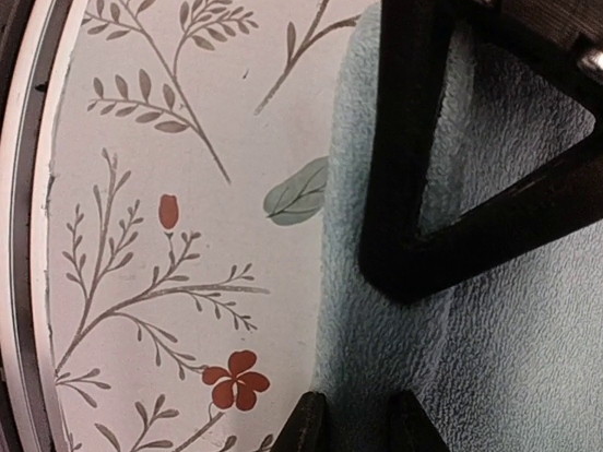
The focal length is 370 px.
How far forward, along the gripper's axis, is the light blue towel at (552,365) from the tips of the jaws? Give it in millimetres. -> 6 millimetres
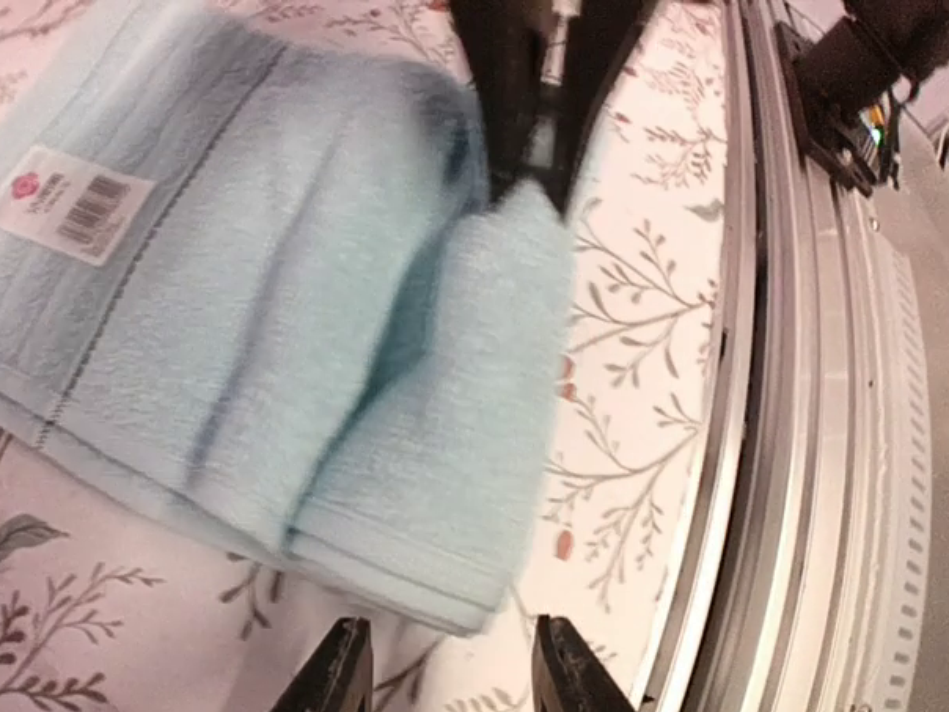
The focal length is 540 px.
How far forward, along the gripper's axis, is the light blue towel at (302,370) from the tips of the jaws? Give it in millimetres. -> 32 millimetres
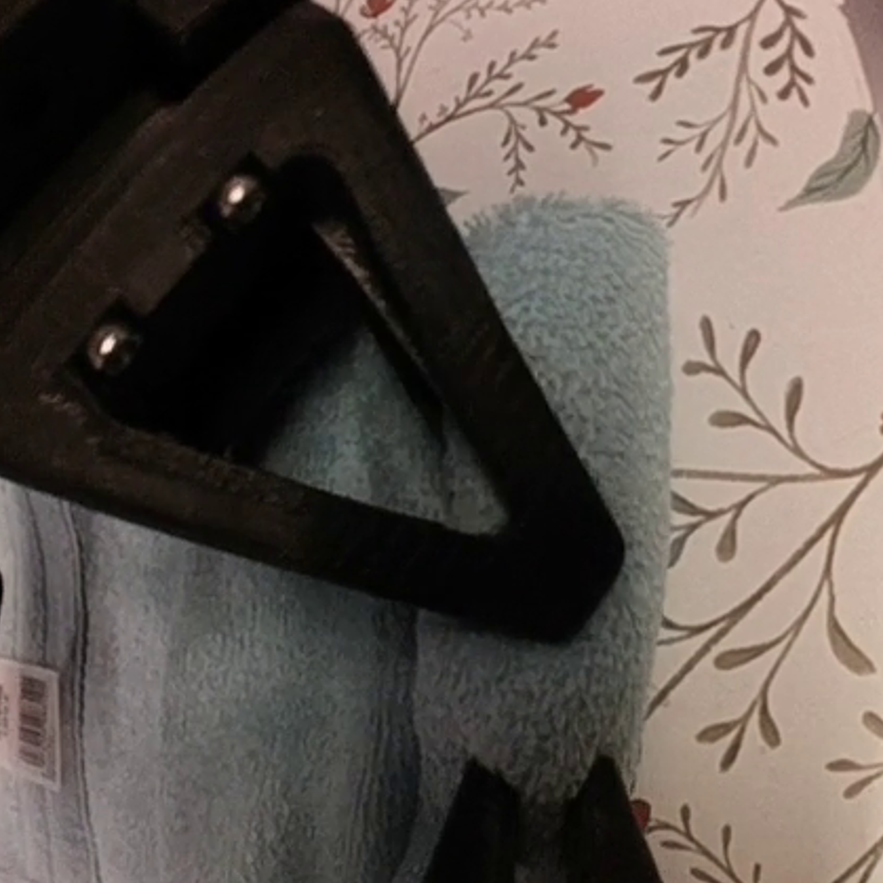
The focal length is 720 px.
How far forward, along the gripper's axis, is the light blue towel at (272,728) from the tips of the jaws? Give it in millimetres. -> 10 millimetres
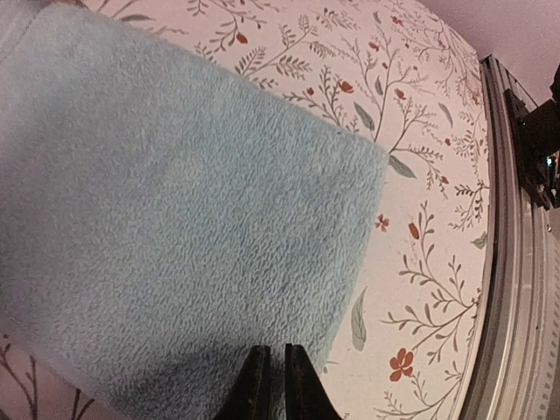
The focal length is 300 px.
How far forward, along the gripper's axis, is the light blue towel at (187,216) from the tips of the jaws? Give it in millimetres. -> 44 millimetres
